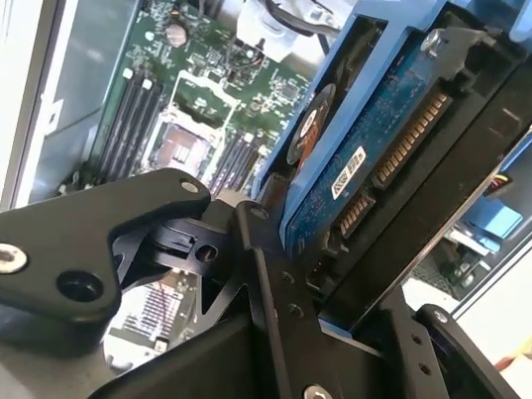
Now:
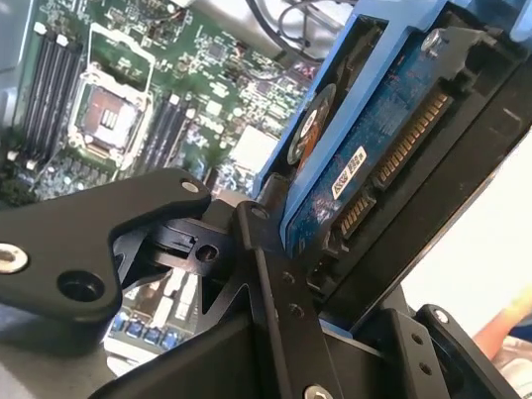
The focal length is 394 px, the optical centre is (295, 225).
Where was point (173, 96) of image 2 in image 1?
[247, 134]
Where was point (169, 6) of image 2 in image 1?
[249, 52]
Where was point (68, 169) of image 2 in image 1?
hidden
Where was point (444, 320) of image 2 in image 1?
on the gripper
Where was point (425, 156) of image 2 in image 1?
on the gripper
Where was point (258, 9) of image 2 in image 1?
hidden
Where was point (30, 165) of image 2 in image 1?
hidden
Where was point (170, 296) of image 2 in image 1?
hidden
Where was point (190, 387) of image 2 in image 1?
on the gripper
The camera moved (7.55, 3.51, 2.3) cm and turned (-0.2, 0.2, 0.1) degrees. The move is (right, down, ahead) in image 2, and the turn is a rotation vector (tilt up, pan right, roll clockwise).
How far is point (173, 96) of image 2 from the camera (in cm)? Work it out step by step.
Match in image 1: (247, 134)
Lens distortion: small
With the camera's turn undone = (247, 134) rotated by (0.2, -0.2, -0.1) degrees = (245, 133)
Parallax in x = 245 - 173 = 72 px
Pixels from centre = 245 - 295 = -50 px
Depth = (focal length * move right - pixels from centre * move ahead) / parallax = (394 * 7.55 - (-50) * 2.3) / 72 = (2974.7 - (-115)) / 72 = 3089.7 / 72 = 42.9 cm
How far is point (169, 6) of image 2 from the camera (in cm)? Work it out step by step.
Match in image 1: (249, 52)
Lens distortion: small
With the camera's turn undone = (249, 52) rotated by (0.2, -0.2, -0.1) degrees = (247, 50)
Parallax in x = 247 - 169 = 78 px
Pixels from centre = 247 - 295 = -48 px
Depth = (focal length * move right - pixels from centre * move ahead) / parallax = (394 * 7.55 - (-48) * 2.3) / 78 = (2974.7 - (-110.4)) / 78 = 3085.1 / 78 = 39.6 cm
